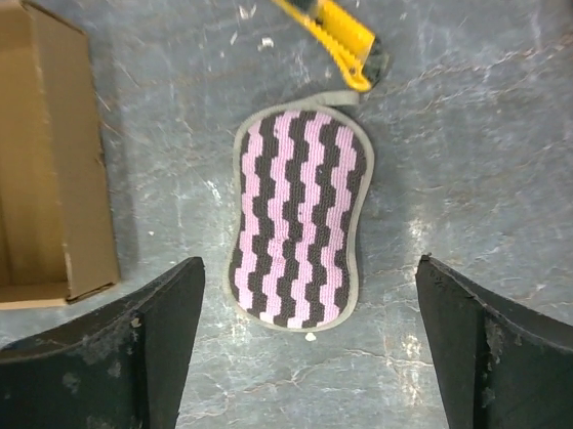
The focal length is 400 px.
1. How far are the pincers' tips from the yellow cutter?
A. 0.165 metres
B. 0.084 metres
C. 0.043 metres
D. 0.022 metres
A
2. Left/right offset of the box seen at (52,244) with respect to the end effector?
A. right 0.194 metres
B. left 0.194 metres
B
